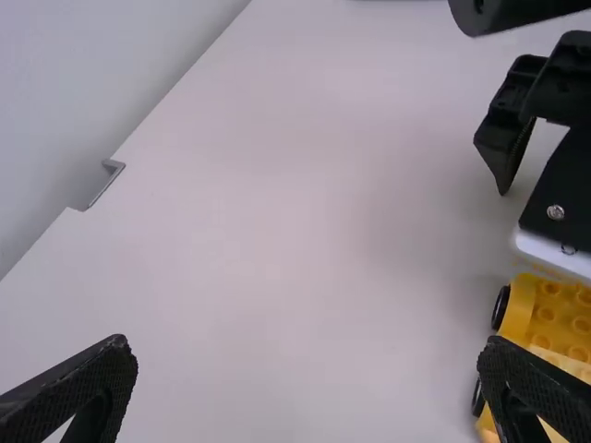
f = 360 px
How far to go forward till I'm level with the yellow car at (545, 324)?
7.7 centimetres
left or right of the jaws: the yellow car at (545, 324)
right
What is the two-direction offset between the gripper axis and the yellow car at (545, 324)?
right 12.8 centimetres / down 5.8 centimetres
